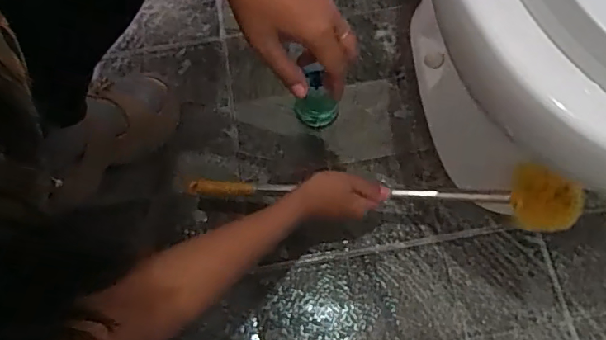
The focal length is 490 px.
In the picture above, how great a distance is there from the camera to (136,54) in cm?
82.4

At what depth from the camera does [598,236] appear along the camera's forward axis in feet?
2.212

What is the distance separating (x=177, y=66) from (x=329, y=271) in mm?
420

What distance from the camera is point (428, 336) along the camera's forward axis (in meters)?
0.641

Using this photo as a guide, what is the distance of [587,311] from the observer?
25.20 inches

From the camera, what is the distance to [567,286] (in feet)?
2.146

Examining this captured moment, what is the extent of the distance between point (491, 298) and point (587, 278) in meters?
0.131

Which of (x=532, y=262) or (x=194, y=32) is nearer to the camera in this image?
(x=532, y=262)

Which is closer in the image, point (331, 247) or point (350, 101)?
point (331, 247)

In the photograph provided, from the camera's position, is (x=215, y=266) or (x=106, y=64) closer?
(x=215, y=266)

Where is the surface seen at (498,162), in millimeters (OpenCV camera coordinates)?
(275, -10, 686)

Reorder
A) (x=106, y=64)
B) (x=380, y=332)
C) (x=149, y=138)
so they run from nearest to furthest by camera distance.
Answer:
(x=380, y=332) → (x=149, y=138) → (x=106, y=64)

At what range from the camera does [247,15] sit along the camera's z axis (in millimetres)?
388

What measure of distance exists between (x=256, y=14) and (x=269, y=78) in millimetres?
401

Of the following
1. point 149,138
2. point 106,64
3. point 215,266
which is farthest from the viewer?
point 106,64

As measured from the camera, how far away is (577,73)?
0.333 m

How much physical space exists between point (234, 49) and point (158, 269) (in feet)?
1.500

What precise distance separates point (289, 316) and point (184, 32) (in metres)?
0.504

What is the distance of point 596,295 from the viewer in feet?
2.121

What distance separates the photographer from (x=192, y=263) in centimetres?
46.6

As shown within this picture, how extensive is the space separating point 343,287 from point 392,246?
89mm

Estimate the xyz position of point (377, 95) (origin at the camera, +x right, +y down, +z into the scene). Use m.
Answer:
(0.119, -0.119, 0.777)

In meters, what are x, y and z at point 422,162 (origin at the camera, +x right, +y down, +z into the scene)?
(0.179, -0.012, 0.730)
